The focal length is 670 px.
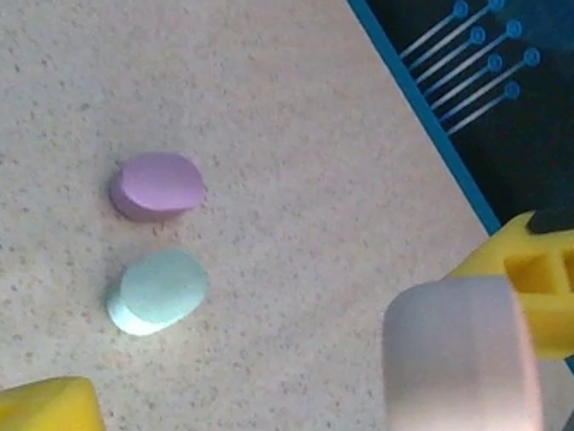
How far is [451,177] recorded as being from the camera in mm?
723

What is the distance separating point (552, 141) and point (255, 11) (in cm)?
34.5

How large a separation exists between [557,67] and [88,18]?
468 millimetres

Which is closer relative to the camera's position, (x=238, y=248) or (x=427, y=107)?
(x=238, y=248)

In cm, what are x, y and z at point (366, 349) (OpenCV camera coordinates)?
(6.2, 10.2, 51.7)

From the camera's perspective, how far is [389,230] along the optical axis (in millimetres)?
605

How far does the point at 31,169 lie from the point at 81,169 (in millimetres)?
31

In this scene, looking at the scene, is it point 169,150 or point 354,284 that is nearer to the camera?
point 169,150

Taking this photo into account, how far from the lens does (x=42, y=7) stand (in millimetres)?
470

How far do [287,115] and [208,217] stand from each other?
0.493 ft

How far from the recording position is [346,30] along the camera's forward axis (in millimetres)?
725

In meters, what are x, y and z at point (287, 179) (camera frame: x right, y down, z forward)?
(0.002, -0.030, 0.550)

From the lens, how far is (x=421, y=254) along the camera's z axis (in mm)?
621

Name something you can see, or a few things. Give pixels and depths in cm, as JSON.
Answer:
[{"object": "mint case", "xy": [158, 292], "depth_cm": 39.7}, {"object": "pink charging case", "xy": [463, 392], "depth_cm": 10.8}, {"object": "purple case", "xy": [158, 184], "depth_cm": 43.1}]

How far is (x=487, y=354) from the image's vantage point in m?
0.109

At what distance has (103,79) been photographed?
476mm

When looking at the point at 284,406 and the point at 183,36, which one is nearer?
the point at 284,406

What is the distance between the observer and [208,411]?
0.410m
